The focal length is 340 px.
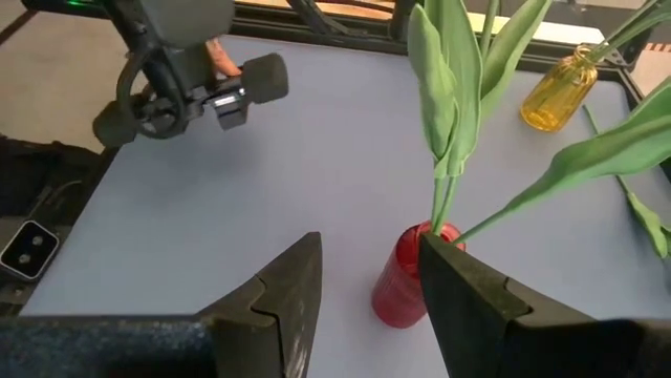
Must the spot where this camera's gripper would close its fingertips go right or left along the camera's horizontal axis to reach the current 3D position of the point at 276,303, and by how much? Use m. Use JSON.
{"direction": "left", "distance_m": 0.022}

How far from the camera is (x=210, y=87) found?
299 mm

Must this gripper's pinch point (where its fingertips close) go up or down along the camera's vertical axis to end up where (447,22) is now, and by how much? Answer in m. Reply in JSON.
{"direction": "up", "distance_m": 0.092}

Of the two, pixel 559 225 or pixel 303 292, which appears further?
pixel 559 225

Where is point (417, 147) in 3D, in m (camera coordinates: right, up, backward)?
(0.104, 0.059, -0.453)

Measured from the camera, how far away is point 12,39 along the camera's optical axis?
6.000 ft

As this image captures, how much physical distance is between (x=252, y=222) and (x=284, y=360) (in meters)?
0.321

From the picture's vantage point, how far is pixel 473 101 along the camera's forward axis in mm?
164

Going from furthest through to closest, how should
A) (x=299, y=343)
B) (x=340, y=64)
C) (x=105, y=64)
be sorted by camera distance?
(x=105, y=64) → (x=340, y=64) → (x=299, y=343)

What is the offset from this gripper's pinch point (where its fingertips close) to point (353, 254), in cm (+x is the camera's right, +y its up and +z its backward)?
(0.4, -4.8, -24.9)

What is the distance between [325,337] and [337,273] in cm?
6.3

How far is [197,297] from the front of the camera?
1.051 ft

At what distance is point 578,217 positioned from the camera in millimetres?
408

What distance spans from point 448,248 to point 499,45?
0.416 ft

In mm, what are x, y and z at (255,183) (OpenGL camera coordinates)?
(-100, 10, -399)

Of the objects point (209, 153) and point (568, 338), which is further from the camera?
point (209, 153)

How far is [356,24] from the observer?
23.08 inches

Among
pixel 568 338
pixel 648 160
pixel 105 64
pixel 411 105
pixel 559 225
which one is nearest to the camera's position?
pixel 568 338

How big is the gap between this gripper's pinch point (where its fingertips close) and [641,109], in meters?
0.117

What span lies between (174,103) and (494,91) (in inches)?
9.83

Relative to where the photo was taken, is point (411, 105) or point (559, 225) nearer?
point (559, 225)

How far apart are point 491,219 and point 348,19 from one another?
515 mm

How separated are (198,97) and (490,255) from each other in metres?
0.334

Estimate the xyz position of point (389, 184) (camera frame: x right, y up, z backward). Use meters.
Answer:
(0.060, 0.009, -0.414)

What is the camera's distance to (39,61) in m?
1.749

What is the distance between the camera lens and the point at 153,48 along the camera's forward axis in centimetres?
25.3

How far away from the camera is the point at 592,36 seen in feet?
2.111
